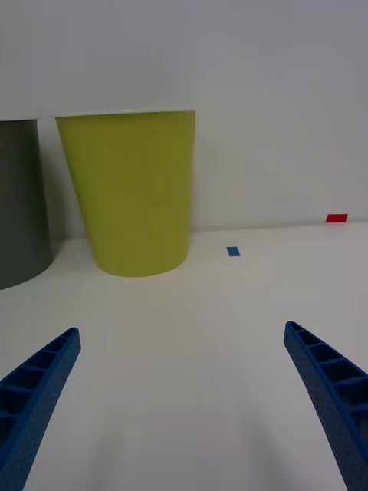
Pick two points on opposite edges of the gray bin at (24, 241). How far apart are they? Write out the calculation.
True size ≈ 22.8 cm
Opposite edges: (26, 120), (26, 280)
Size in pixels = 280 - 120 = 160 px
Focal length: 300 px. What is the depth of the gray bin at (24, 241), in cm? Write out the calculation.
Depth = focal length · true size / size in pixels = 300 · 22.8 / 160 = 42.8 cm
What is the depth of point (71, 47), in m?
0.47
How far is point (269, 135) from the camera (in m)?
0.55
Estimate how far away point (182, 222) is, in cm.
46.7
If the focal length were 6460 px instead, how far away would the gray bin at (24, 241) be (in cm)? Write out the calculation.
Depth = focal length · true size / size in pixels = 6460 · 22.8 / 160 = 920.5 cm
